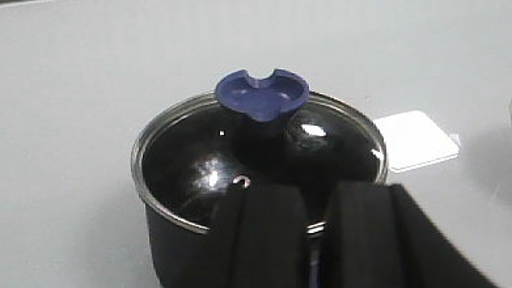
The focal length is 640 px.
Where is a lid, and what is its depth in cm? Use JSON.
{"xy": [203, 145], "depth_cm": 43.1}
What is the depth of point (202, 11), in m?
0.85
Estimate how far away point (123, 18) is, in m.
0.82
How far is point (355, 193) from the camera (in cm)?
11.1
